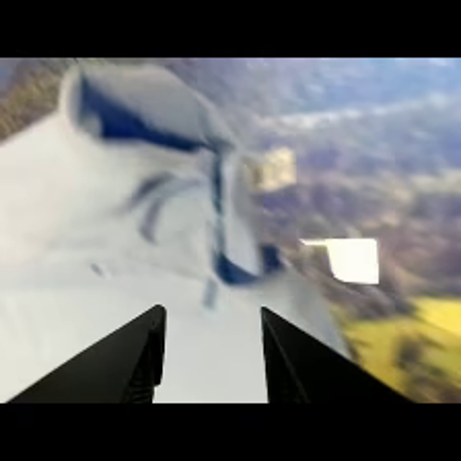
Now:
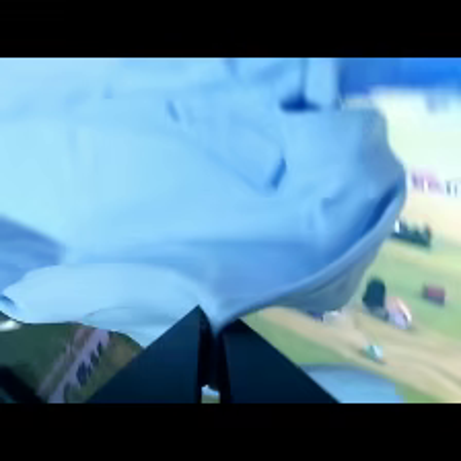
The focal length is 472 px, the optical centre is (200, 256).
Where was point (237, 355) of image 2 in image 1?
on the gripper
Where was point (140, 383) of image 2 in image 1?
on the gripper
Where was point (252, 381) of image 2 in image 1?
on the gripper
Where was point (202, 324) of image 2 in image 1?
on the gripper
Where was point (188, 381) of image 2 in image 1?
on the gripper
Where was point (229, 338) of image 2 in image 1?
on the gripper
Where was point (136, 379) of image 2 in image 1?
on the gripper
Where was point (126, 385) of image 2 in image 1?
on the gripper
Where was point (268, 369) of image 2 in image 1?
on the gripper
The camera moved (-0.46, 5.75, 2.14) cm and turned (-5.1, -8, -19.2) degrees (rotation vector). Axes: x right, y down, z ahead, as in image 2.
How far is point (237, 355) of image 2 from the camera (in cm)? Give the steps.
In image 1: it moves with the camera, so can't triangulate
Depth ≈ 12.3 cm
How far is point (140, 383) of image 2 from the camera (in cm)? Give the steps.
In image 1: it moves with the camera, so can't triangulate
Depth ≈ 10.4 cm
